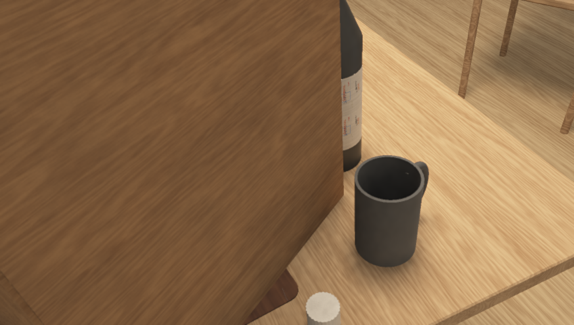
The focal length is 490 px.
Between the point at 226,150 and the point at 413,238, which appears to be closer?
the point at 226,150

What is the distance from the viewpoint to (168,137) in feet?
1.09

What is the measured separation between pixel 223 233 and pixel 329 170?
7.52 inches

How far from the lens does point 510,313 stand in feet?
4.02

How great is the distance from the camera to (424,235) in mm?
583

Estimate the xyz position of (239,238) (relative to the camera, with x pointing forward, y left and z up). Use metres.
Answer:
(0.453, 0.044, -0.070)

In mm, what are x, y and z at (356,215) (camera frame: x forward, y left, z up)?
(536, -76, -58)

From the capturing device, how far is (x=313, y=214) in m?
0.58

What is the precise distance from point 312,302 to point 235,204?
14.2 cm

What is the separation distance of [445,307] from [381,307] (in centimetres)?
6.6

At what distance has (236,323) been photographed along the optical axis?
50.5 centimetres

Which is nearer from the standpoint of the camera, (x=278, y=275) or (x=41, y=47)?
(x=41, y=47)

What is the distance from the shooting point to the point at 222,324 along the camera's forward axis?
1.574 feet

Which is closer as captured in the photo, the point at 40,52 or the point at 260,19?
the point at 40,52

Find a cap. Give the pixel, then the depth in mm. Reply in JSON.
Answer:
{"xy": [323, 309], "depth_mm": 486}

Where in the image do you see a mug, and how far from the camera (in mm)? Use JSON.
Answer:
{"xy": [384, 219], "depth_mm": 501}

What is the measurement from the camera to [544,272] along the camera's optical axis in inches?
21.12

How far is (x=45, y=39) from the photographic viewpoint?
23.8 cm

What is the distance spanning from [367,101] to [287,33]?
0.41 meters
